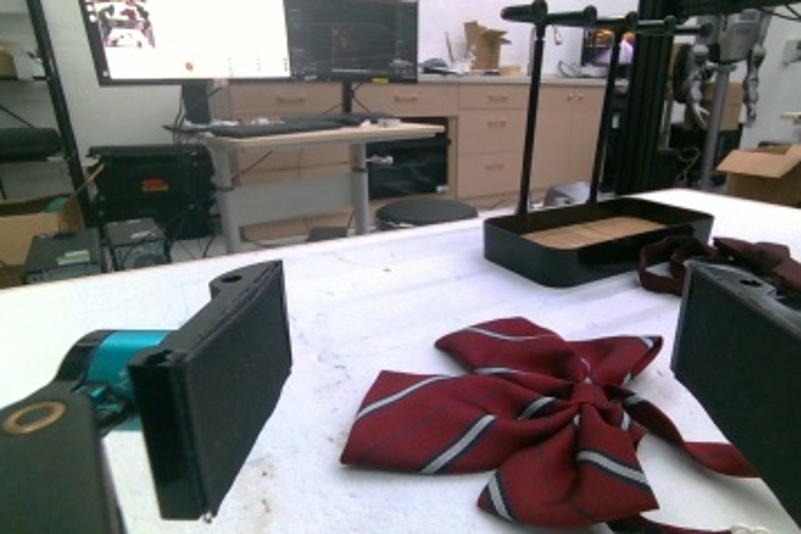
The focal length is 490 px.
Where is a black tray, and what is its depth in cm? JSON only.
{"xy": [557, 268], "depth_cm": 34.7}
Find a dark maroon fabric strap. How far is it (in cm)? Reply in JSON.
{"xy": [763, 259], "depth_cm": 36.4}
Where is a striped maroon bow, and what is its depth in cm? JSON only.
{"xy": [539, 418], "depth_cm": 19.2}
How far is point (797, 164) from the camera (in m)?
1.930
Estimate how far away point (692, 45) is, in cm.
313.1
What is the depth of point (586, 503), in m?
0.149
